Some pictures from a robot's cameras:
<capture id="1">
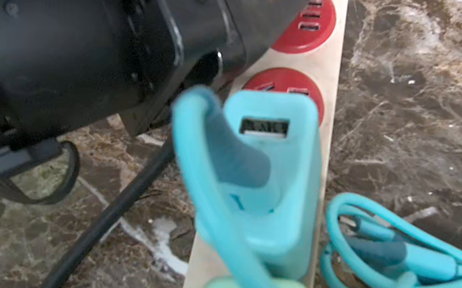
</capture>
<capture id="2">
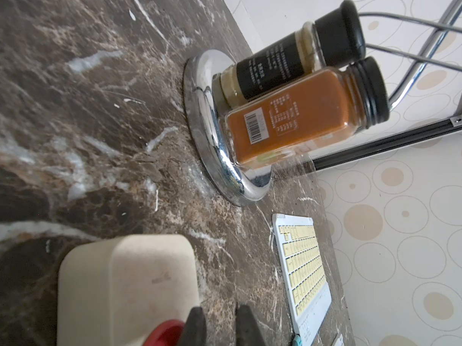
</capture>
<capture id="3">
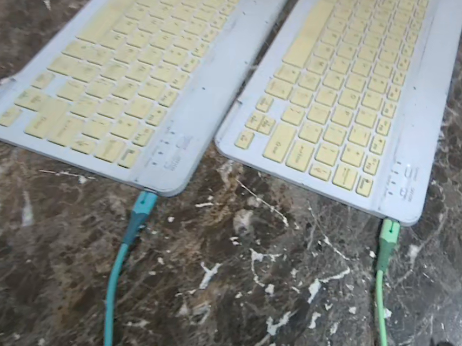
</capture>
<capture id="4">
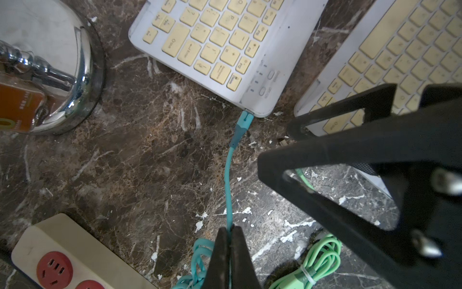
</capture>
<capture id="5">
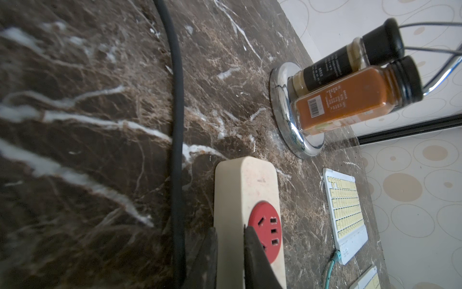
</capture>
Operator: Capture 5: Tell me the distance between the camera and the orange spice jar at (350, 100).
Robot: roughly 16.8 cm
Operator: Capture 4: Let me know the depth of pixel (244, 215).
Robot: roughly 18.1 cm
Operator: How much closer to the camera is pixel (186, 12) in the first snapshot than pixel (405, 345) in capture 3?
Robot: 10.9 cm
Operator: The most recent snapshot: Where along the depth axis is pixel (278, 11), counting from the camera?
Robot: roughly 33.4 cm
